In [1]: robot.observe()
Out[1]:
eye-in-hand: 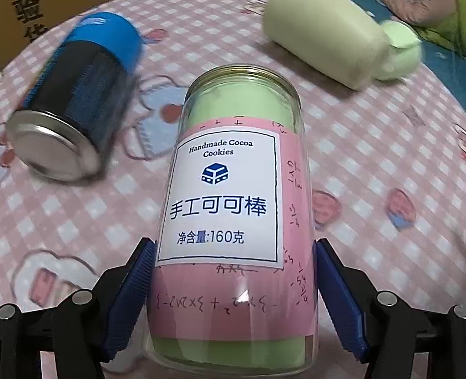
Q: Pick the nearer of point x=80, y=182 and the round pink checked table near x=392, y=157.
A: point x=80, y=182
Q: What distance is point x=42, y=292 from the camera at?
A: 13.0 cm
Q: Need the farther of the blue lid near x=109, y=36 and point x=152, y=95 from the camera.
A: point x=152, y=95
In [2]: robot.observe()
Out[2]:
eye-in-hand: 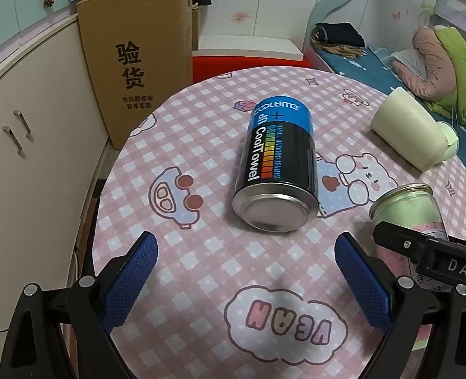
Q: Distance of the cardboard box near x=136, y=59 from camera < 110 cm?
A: yes
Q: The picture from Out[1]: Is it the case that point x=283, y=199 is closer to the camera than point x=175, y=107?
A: yes
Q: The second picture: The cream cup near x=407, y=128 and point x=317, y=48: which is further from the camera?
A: point x=317, y=48
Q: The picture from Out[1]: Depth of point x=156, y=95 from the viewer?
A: 21.1 cm
